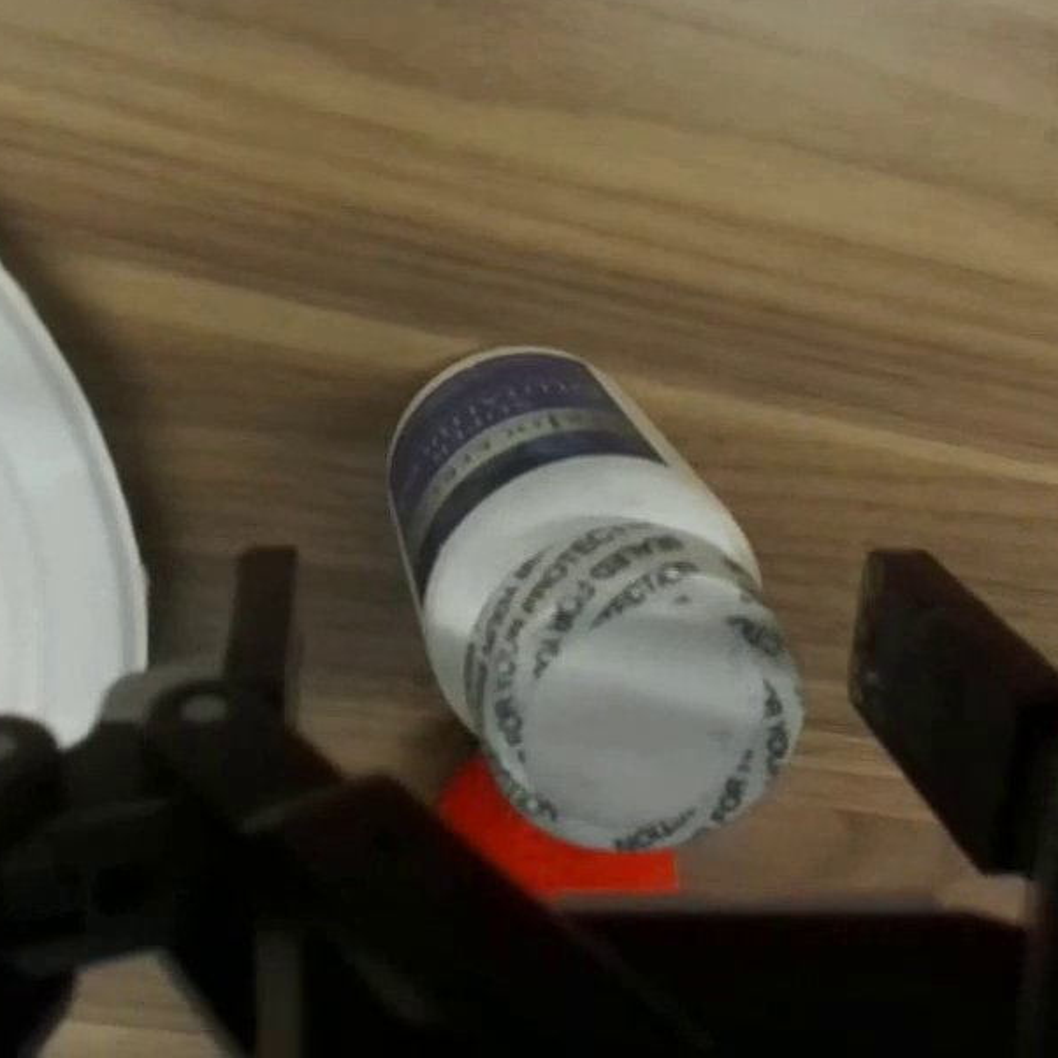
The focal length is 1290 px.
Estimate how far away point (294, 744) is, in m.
0.114
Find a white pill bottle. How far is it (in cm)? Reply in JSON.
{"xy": [617, 677], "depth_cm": 15.2}
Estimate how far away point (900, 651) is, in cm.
15.0
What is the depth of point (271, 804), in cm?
10.0
